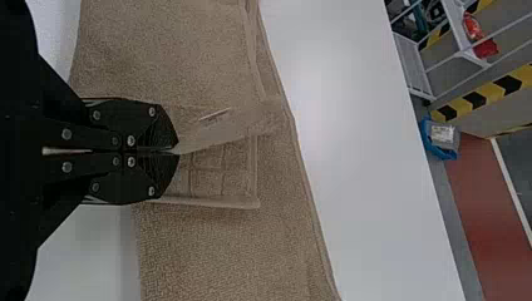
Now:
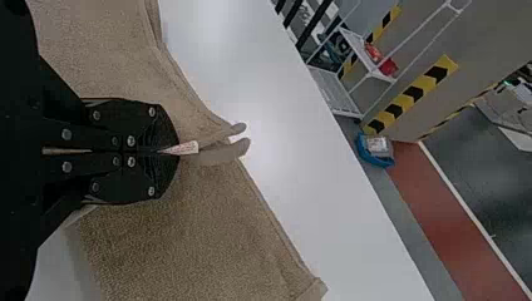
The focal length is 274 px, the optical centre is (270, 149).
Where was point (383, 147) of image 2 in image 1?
[448, 138]
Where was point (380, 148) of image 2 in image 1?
[445, 139]
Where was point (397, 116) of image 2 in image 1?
[476, 106]
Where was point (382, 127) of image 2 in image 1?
[453, 115]
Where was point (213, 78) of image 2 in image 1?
[296, 58]
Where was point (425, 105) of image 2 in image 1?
[516, 101]
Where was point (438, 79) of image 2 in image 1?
out of view
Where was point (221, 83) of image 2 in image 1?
[303, 66]
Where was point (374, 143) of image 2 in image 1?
[439, 132]
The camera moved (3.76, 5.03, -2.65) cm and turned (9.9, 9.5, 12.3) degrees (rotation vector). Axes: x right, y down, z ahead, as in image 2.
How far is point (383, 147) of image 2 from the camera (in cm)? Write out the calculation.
In image 1: (448, 138)
Lens distortion: small
With the camera's turn undone = (448, 138) rotated by (-9.9, -9.5, -12.3) degrees = (388, 154)
Parallax in y = 154 - 147 = 7 px, too small to triangulate
Depth ≈ 204.2 cm
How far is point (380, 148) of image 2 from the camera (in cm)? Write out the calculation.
In image 1: (445, 139)
Lens distortion: small
With the camera's turn undone = (445, 139) rotated by (-9.9, -9.5, -12.3) degrees = (386, 156)
Parallax in y = 156 - 148 = 8 px, too small to triangulate
Depth ≈ 204.3 cm
